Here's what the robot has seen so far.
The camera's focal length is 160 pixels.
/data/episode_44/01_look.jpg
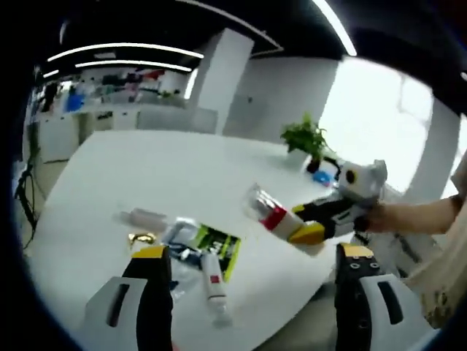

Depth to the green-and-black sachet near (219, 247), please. approx. 29.6 centimeters
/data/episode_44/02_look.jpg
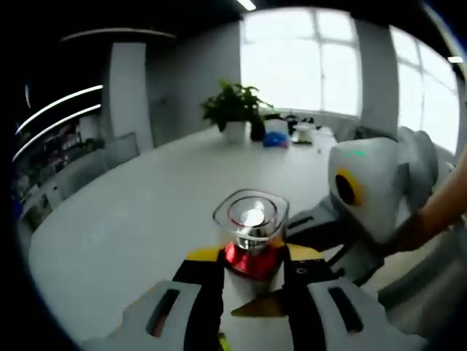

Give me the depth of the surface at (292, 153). approx. 68.2 centimeters
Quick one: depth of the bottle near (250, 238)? approx. 8.2 centimeters
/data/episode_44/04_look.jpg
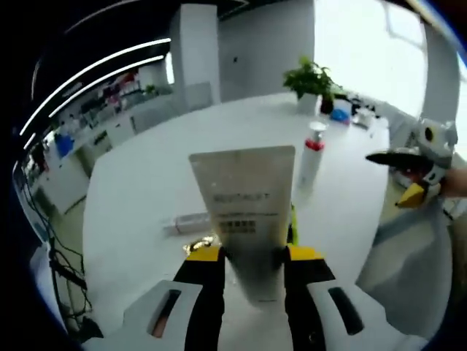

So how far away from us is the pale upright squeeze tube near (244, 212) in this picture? approx. 9.2 centimeters
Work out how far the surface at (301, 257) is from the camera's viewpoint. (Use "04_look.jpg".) approx. 8.4 centimeters
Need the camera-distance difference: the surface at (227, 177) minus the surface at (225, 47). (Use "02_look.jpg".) approx. -122.6 centimeters
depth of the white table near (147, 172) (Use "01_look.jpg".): approx. 44.8 centimeters
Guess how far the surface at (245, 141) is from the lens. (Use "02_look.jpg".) approx. 90.2 centimeters
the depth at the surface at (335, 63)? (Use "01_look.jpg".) approx. 174.3 centimeters
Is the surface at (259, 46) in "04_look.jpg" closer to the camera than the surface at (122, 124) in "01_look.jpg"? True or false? false
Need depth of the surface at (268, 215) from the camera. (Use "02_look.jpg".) approx. 9.0 centimeters
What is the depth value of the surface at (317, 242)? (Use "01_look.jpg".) approx. 18.5 centimeters
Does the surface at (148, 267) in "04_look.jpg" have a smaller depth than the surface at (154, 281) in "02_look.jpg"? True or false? false
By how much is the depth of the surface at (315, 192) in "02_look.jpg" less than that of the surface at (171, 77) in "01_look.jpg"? 359.0 centimeters
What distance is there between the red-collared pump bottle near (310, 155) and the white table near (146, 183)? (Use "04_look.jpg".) approx. 47.5 centimeters
